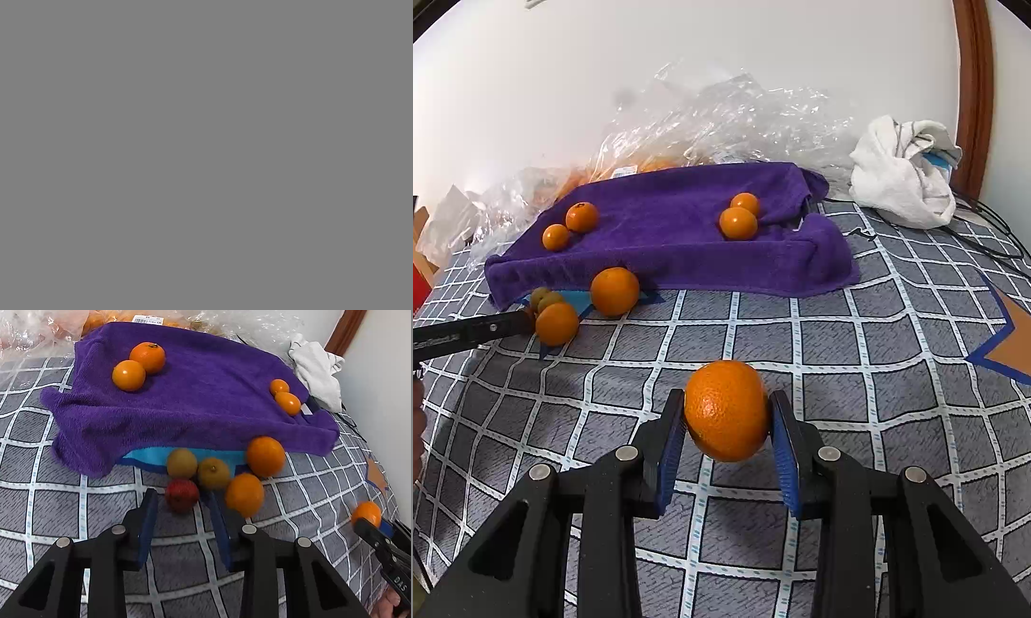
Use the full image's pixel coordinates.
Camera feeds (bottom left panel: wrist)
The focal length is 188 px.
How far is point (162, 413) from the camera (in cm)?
13.2
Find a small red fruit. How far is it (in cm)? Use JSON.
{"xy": [182, 495], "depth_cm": 12.2}
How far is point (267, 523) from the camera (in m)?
0.139
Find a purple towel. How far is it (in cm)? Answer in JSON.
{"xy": [205, 393], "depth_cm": 21.6}
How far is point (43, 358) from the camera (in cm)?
18.4
